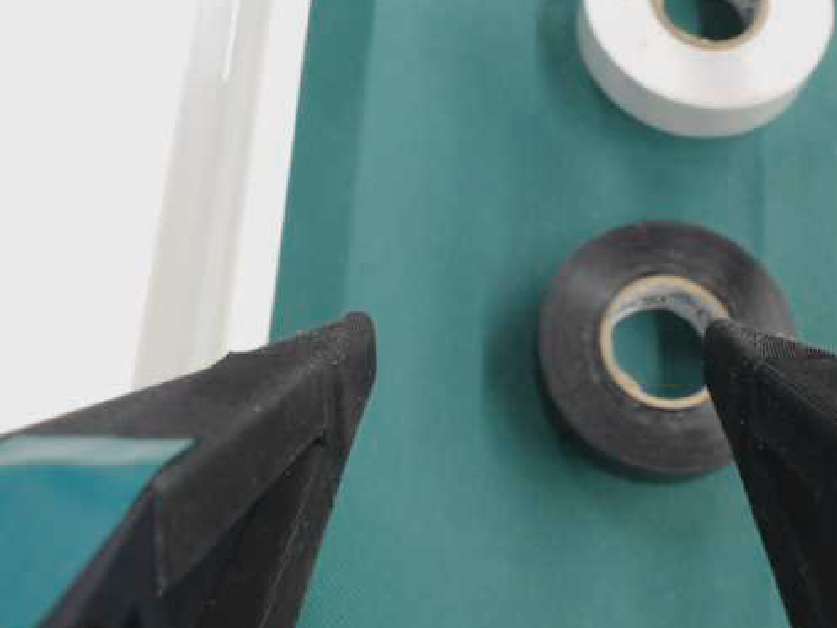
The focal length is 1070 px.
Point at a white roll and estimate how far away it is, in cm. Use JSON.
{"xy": [691, 85], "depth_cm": 30.9}
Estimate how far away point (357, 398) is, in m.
0.158
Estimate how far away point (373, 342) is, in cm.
16.7
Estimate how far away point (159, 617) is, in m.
0.101
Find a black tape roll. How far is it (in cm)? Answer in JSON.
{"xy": [686, 270], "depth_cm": 29.0}
